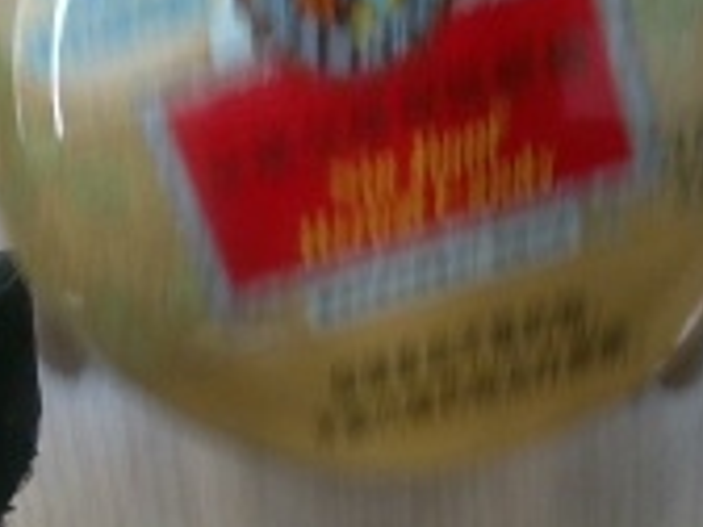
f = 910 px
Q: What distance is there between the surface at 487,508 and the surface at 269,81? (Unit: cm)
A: approximately 6 cm
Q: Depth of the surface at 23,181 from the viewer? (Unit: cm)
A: approximately 8 cm
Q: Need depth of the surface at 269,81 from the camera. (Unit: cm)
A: approximately 8 cm
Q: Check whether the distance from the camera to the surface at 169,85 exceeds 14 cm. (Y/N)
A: N
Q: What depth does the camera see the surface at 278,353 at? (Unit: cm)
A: approximately 9 cm
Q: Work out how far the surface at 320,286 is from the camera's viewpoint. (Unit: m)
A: approximately 0.09 m
